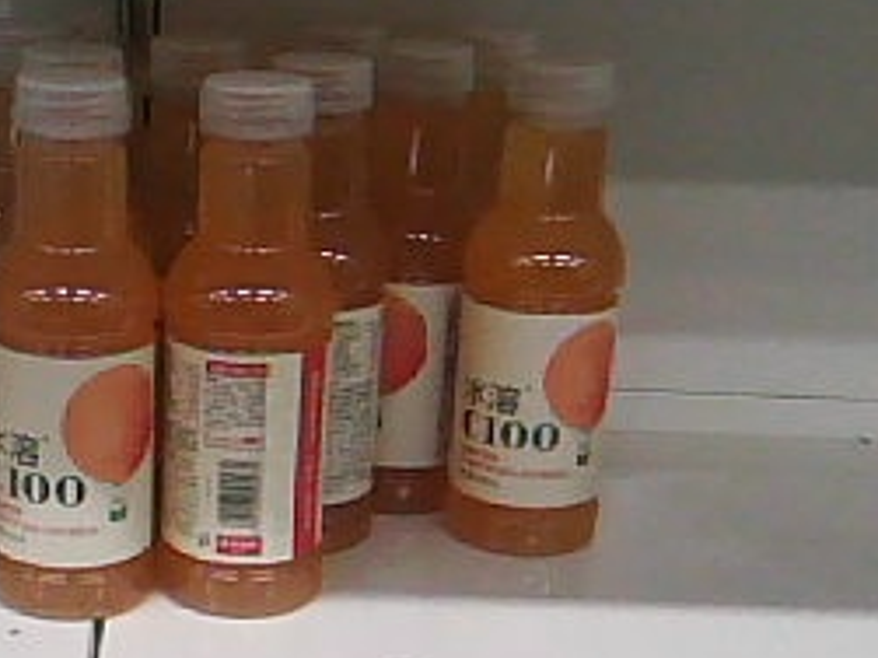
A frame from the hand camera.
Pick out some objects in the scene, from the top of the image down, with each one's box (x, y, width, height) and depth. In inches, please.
- orange juice bottle: [462, 28, 77, 189]; 28.0 in
- orange juice bottle: [140, 35, 105, 238]; 24.9 in
- orange juice bottle: [371, 38, 105, 476]; 27.4 in
- orange juice bottle: [273, 52, 115, 501]; 25.5 in
- orange juice bottle: [444, 60, 182, 496]; 26.3 in
- orange juice bottle: [157, 70, 179, 546]; 23.9 in

